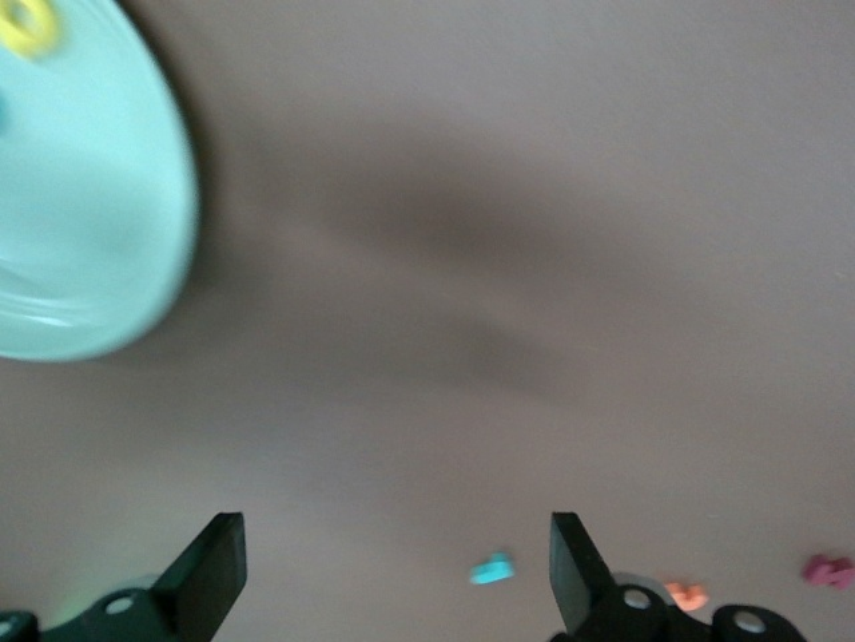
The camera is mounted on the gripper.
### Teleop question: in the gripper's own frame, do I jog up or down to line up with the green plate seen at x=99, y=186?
up

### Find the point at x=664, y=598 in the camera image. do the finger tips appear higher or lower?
higher

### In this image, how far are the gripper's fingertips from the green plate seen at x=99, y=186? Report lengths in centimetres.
20.3

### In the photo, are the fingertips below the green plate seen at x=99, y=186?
yes

